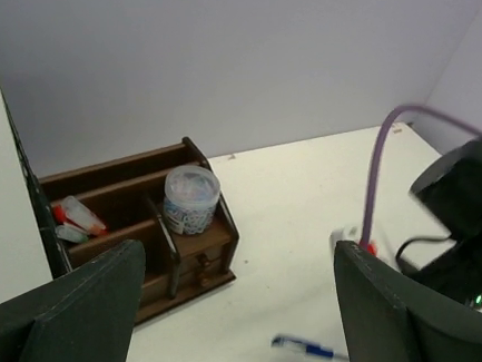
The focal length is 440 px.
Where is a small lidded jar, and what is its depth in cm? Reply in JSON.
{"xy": [192, 198], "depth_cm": 46.4}
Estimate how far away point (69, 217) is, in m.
0.41
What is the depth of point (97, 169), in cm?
46.2
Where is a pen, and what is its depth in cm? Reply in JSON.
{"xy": [313, 349], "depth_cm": 50.0}
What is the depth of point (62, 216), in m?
0.41
